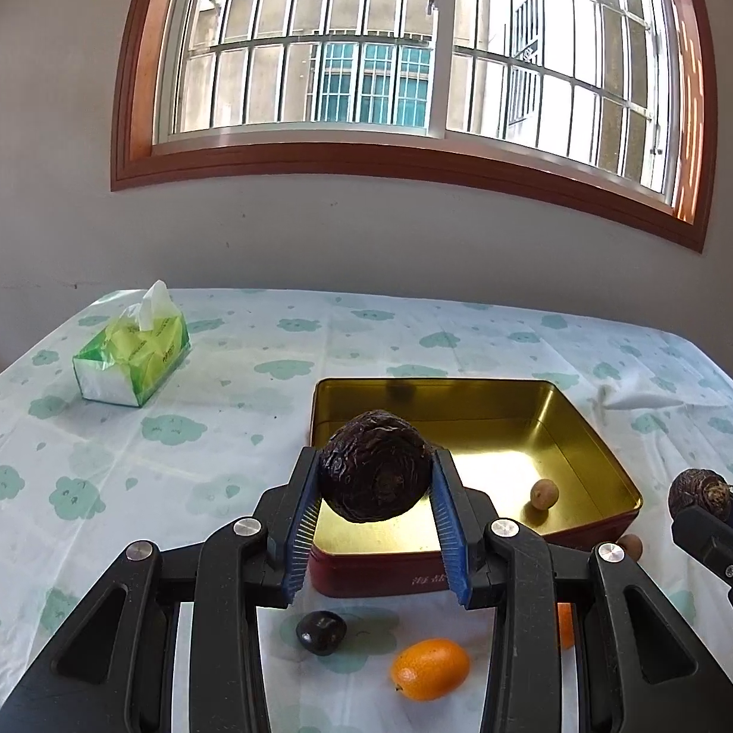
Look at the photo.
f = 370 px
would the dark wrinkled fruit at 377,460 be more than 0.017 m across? Yes
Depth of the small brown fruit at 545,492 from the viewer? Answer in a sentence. I'd say 0.250 m.
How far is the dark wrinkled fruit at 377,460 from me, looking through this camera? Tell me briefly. Estimated at 0.107 m.
